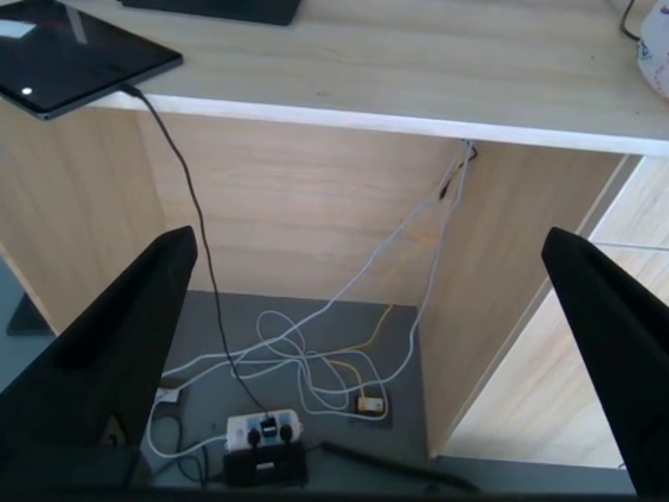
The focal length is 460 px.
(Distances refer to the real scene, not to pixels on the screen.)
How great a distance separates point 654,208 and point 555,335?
0.266 metres

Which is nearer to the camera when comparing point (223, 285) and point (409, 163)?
point (409, 163)

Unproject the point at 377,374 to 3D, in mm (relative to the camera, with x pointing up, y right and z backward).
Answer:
(-354, 123, -1310)

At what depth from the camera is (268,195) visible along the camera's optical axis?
3.806ft

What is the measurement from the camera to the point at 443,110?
459mm

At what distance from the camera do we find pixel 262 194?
3.796ft

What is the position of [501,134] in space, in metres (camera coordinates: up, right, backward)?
(0.113, 0.163, -0.449)

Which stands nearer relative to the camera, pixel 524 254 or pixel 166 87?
pixel 166 87

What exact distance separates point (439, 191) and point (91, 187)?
75.0 centimetres

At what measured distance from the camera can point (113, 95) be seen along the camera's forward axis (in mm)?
433

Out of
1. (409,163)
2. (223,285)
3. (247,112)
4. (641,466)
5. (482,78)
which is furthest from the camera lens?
(223,285)

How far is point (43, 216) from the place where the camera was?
706 mm

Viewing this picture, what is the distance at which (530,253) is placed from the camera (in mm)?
704

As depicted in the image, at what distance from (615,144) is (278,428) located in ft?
3.304

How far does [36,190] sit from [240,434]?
2.496ft

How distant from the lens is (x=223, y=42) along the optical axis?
0.539 meters

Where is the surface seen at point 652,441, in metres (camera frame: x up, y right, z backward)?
(-0.035, 0.059, -0.084)

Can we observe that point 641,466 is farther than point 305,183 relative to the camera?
No

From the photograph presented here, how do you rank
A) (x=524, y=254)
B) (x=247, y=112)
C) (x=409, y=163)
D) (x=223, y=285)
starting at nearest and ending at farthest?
(x=247, y=112)
(x=524, y=254)
(x=409, y=163)
(x=223, y=285)

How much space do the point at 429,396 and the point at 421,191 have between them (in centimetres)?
54.2

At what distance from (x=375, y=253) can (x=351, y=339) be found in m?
0.278

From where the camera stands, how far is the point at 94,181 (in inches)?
33.58

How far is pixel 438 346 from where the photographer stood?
1.179 metres
